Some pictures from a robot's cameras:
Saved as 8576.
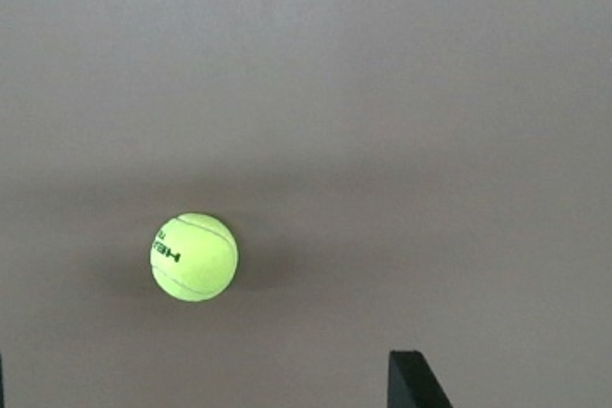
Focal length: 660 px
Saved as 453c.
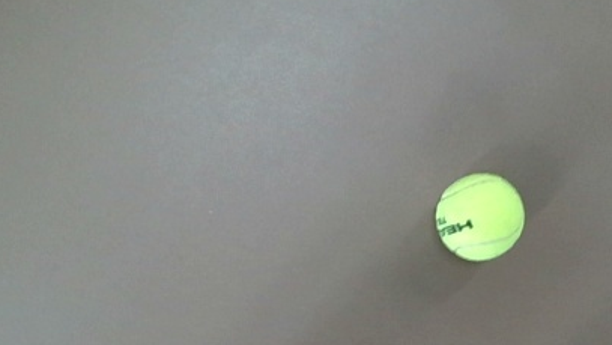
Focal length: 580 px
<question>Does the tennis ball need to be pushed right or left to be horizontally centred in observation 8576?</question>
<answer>right</answer>
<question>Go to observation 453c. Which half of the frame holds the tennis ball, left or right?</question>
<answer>right</answer>
